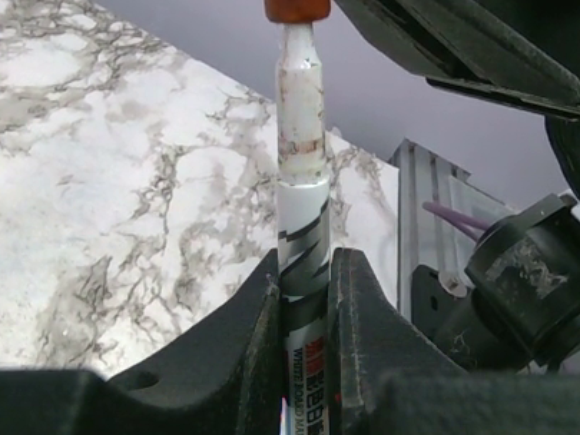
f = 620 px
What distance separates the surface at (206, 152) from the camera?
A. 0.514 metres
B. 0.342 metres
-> A
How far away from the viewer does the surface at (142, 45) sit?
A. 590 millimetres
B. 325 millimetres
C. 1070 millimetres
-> A
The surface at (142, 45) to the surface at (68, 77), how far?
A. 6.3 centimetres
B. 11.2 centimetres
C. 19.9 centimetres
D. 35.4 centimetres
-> B
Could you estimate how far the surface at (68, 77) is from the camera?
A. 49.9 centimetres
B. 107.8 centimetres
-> A
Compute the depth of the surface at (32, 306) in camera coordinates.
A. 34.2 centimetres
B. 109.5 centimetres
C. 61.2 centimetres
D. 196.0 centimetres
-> A
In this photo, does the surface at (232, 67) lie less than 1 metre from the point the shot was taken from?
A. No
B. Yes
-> B
